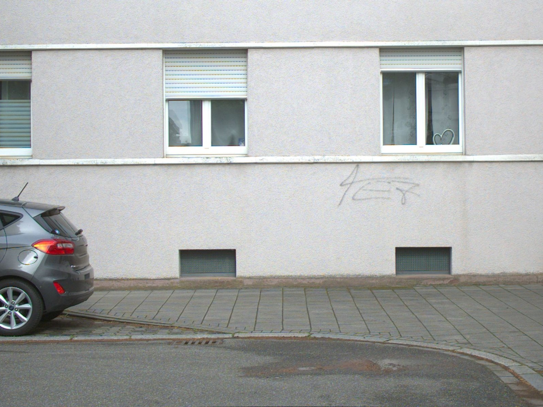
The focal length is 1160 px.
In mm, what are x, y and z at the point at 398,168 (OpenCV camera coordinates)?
(1778, -485, 16216)

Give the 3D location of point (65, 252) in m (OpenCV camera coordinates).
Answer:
(-2.21, 0.52, 12.48)

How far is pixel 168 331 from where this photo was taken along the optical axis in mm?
12676

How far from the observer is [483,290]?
15854 mm

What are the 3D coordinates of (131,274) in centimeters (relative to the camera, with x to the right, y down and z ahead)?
(-196, 99, 1630)

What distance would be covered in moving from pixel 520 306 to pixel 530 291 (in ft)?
5.69

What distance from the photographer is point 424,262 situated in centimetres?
1640

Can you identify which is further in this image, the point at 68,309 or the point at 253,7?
the point at 253,7

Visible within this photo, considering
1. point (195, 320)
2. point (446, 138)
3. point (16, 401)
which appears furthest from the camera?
point (446, 138)

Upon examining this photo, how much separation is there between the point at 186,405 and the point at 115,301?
7106mm

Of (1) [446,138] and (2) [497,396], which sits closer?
(2) [497,396]

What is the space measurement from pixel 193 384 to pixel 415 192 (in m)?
7.88

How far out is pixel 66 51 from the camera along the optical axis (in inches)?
640

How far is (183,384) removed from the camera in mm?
9020

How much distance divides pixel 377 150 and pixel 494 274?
2.38m

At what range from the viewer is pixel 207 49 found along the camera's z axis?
16.2 metres

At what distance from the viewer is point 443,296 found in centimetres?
1500

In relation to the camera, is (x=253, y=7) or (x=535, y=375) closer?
(x=535, y=375)

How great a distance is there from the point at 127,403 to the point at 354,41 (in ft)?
29.7

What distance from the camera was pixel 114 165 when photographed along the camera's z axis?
16.3 m

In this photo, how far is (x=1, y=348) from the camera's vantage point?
37.6 feet

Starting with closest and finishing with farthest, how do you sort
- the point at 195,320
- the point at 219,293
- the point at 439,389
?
1. the point at 439,389
2. the point at 195,320
3. the point at 219,293

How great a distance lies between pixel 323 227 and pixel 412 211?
126cm
